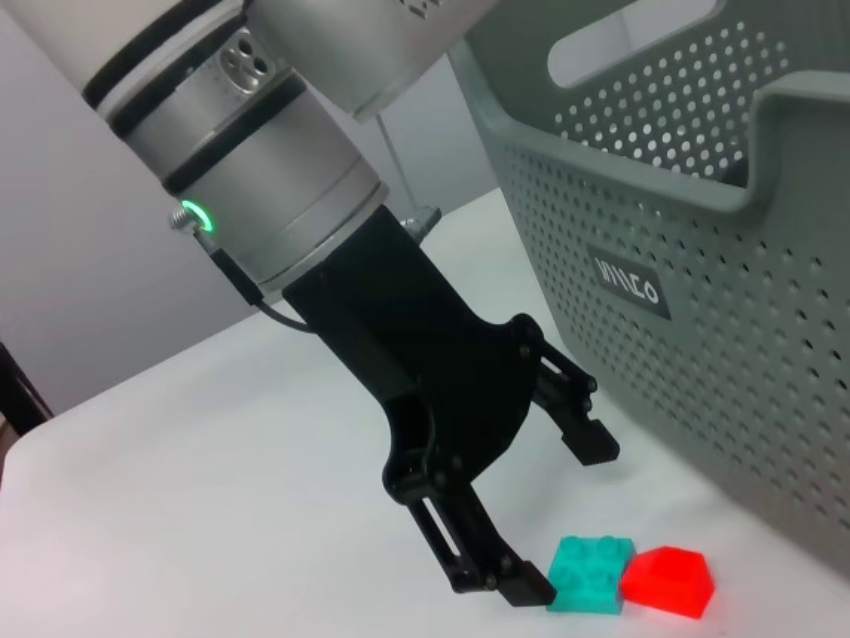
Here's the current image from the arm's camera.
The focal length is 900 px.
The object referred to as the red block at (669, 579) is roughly 3.2 centimeters long.
